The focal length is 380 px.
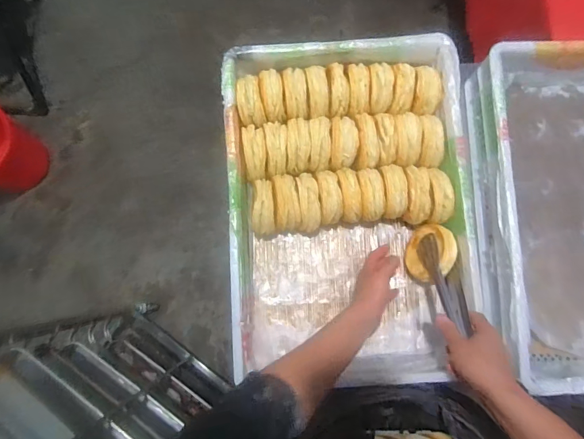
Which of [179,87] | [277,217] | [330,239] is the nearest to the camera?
[277,217]

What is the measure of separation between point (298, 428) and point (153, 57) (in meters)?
1.767

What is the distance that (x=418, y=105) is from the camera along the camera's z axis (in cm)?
70.4

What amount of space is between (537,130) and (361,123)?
39.2 cm

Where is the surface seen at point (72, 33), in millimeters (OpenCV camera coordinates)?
(-987, -833, 1706)

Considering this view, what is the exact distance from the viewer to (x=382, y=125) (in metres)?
0.678

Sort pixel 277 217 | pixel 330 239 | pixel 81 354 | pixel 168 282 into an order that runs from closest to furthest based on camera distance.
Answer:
pixel 277 217
pixel 330 239
pixel 81 354
pixel 168 282

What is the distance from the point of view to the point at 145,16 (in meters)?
1.739

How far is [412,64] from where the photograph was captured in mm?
707

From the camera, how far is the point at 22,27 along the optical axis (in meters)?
1.643

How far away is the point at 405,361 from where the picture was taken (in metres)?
0.654

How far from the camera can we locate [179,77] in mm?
1786

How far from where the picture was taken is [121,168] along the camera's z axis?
1772 millimetres

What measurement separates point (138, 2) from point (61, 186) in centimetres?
90.5

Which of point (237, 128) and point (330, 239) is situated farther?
point (330, 239)

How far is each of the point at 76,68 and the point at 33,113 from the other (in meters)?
0.277

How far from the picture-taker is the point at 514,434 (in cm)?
44.7

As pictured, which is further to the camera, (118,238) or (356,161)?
(118,238)

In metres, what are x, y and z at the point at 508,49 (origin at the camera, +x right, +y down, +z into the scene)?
(0.395, -0.310, 0.683)

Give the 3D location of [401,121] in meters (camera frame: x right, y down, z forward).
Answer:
(0.199, -0.179, 0.685)

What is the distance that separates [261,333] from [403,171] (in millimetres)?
401

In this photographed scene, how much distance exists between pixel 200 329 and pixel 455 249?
1.166 m

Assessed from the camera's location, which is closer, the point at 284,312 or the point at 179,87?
the point at 284,312
